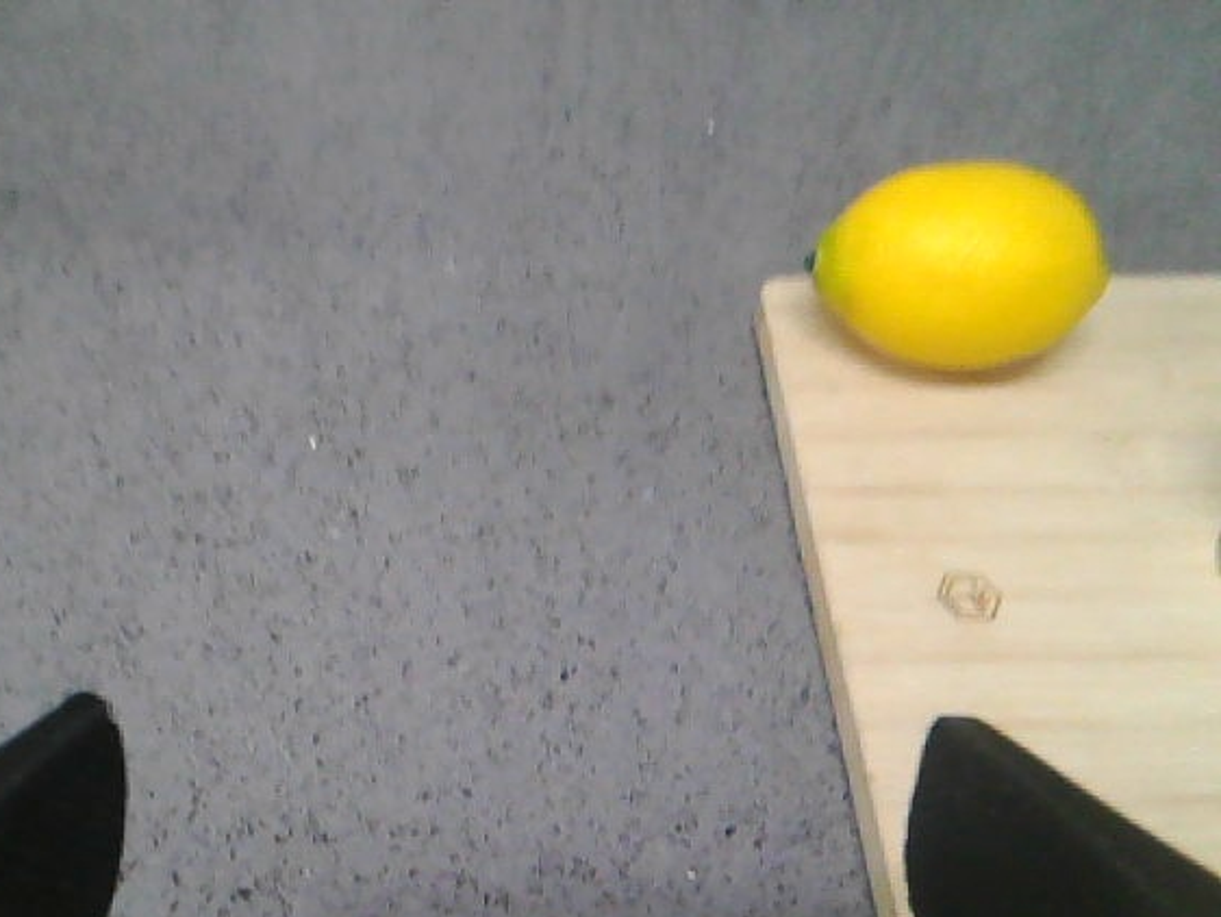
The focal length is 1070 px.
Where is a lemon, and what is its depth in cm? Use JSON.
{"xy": [963, 266], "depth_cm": 32.1}
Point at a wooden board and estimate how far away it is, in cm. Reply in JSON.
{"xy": [1011, 531], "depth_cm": 32.3}
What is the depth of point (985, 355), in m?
0.34
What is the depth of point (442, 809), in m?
0.29
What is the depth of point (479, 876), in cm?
27.7
